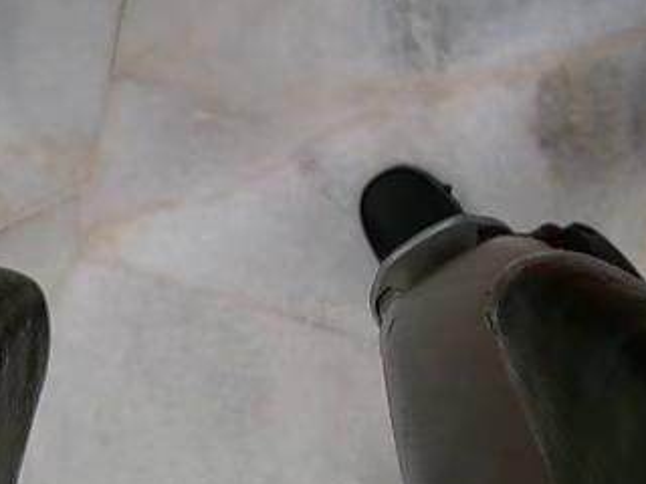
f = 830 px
Estimate the real-world distance between the spot at (x=134, y=63) and the spot at (x=3, y=154).
A) 39.1 centimetres
B) 13.3 centimetres
C) 22.8 centimetres
Answer: B
Depth estimate for the spot at (x=348, y=45), please.
A) 60.5 centimetres
B) 35.1 centimetres
C) 20.3 centimetres
Answer: A
What's the camera's distance to the spot at (x=382, y=111)?
A) 61.1 centimetres
B) 115.4 centimetres
Answer: A
Range to the spot at (x=521, y=11)?
A) 27.4 centimetres
B) 59.4 centimetres
Answer: B
Need depth of the spot at (x=134, y=63) from the camera.
A) 61.8 centimetres
B) 33.7 centimetres
C) 113.2 centimetres
Answer: A
